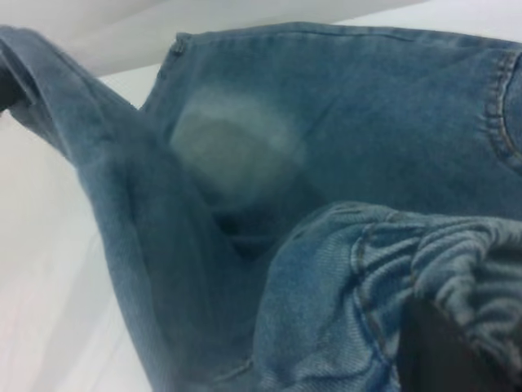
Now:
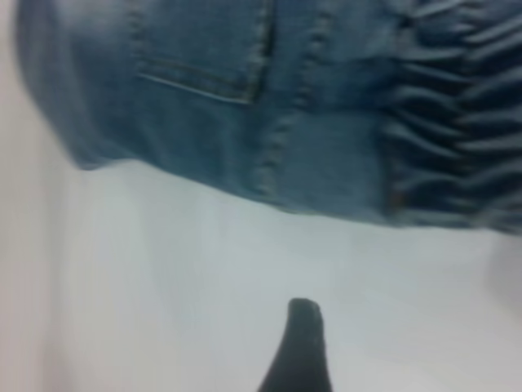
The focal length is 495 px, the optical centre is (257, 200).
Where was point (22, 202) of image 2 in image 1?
[45, 259]
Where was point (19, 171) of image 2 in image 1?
[54, 232]
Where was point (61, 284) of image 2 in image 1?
[66, 345]
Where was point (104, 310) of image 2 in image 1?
[113, 380]
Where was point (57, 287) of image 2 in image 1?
[59, 347]
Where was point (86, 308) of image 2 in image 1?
[90, 374]
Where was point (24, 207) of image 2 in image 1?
[45, 264]
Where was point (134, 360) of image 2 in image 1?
out of view
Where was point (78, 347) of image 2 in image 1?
out of view
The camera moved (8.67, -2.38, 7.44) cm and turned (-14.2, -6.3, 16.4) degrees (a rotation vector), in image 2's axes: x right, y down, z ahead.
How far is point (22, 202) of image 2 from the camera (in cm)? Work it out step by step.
Match in image 1: (45, 259)
Lens distortion: small
Corrected for the turn = (45, 259) rotated by (14.2, 6.3, -16.4) degrees = (115, 185)
Disparity in x = 115 − 22 = 93 px
Pixels from centre = 115 − 257 = -142 px
Depth = (focal length × move right − pixels from centre × move ahead) / disparity = (495 × 8.67 − (-142) × 7.44) / 93 = (4291.65 − (-1056.48)) / 93 = 5348.13 / 93 = 57.5 cm
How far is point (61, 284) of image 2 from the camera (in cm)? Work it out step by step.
Match in image 1: (66, 345)
Lens distortion: small
Corrected for the turn = (66, 345) rotated by (14.2, 6.3, -16.4) degrees = (161, 254)
Disparity in x = 161 − 61 = 100 px
Pixels from centre = 161 − 257 = -96 px
Depth = (focal length × move right − pixels from centre × move ahead) / disparity = (495 × 8.67 − (-96) × 7.44) / 100 = (4291.65 − (-714.24)) / 100 = 5005.89 / 100 = 50.1 cm
